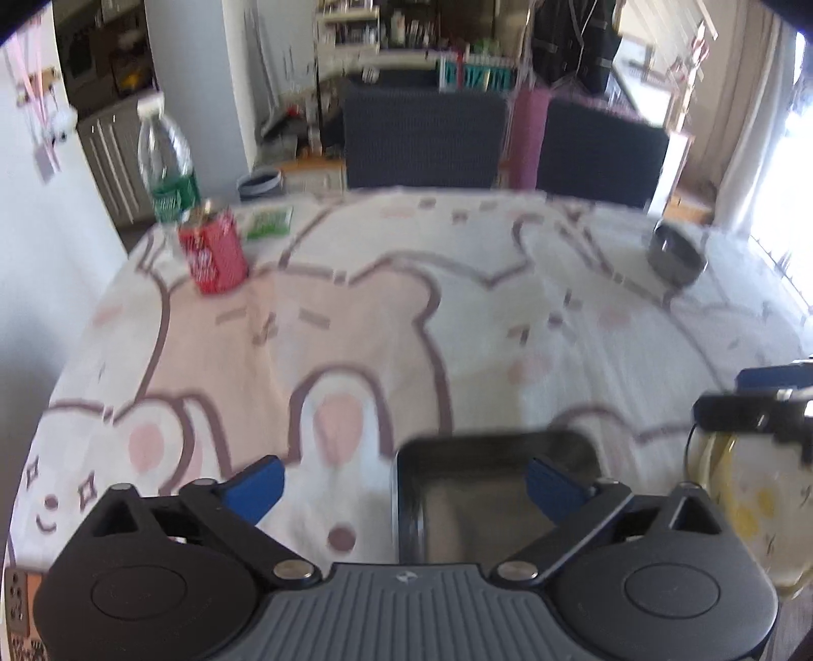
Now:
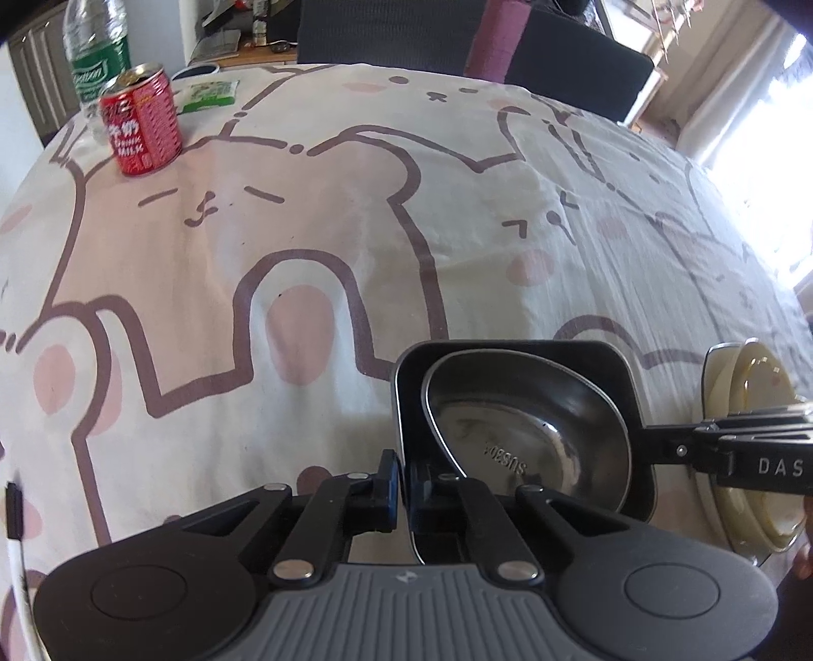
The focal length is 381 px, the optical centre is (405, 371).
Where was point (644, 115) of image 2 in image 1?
[680, 182]
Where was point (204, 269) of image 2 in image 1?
[268, 376]
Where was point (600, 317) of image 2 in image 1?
[594, 402]
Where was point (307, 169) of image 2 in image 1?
[349, 295]
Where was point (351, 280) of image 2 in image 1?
[380, 387]
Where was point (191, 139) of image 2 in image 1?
[255, 265]
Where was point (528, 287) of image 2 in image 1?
[526, 385]
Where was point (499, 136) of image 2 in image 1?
[512, 247]
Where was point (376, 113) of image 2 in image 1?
[406, 239]
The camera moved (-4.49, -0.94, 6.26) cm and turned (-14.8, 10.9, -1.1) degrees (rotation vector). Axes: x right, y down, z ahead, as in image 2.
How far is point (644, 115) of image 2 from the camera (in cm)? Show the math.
Match in image 1: (680, 182)
Lens distortion: too large to triangulate
Depth ≈ 190.9 cm
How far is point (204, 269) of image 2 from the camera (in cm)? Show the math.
Match in image 1: (268, 376)
Lens distortion: too large to triangulate
Depth ≈ 21.6 cm
